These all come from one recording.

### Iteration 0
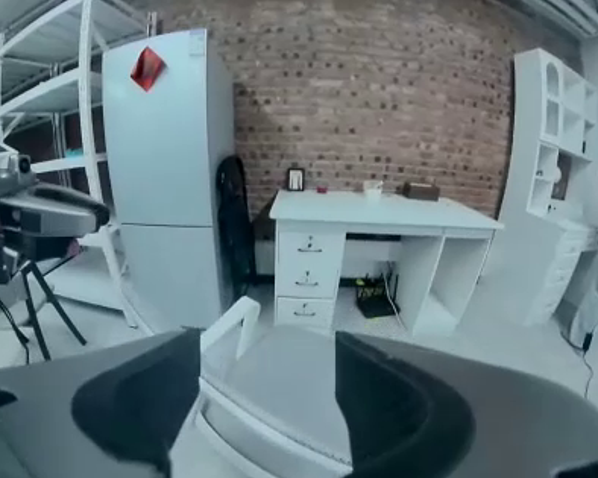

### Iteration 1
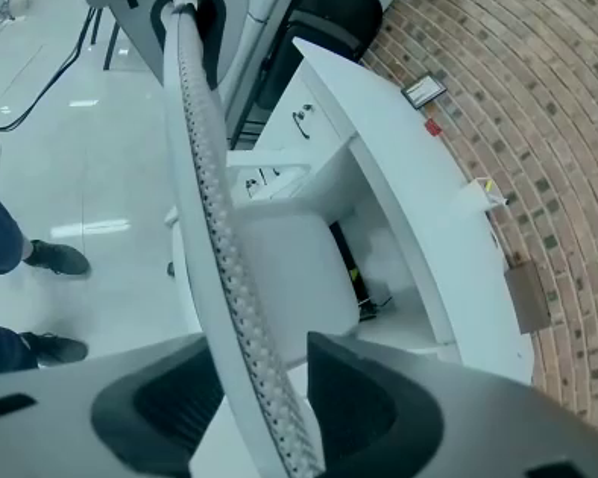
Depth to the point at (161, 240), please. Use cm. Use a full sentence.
The picture puts the point at (161, 240) at a depth of 80.3 cm.
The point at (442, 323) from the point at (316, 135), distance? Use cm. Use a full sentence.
Going straight from the point at (442, 323) to the point at (316, 135) covers 54.2 cm.
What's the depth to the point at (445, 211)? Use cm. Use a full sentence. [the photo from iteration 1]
The depth at the point at (445, 211) is 50.8 cm.
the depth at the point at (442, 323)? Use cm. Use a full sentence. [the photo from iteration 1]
The picture puts the point at (442, 323) at a depth of 40.9 cm.
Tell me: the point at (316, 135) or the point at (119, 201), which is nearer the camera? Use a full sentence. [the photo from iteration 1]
Out of the point at (316, 135) and the point at (119, 201), closest to the camera is the point at (316, 135).
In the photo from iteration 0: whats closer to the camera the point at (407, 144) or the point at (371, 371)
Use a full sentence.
Checking the point at (407, 144) against the point at (371, 371), the one with less depth is the point at (371, 371).
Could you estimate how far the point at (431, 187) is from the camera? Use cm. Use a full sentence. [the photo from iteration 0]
The point at (431, 187) lies at roughly 133.5 cm from the camera.
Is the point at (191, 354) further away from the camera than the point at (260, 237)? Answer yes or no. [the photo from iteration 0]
no
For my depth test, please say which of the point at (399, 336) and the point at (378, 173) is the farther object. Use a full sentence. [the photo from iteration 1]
Of the point at (399, 336) and the point at (378, 173), the one with the larger depth is the point at (399, 336).
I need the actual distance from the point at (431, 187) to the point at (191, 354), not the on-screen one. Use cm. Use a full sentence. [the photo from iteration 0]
As the crow flies, the point at (431, 187) to the point at (191, 354) is 157.0 cm.
